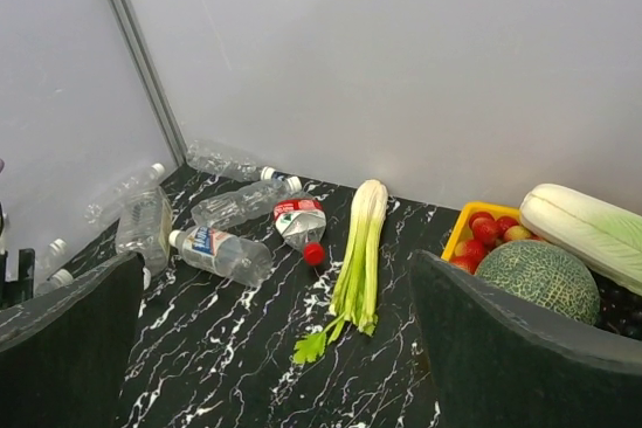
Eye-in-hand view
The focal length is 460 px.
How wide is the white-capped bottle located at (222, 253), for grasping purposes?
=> about 2.7 inches
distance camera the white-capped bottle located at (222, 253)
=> about 28.7 inches
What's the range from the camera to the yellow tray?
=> about 26.2 inches
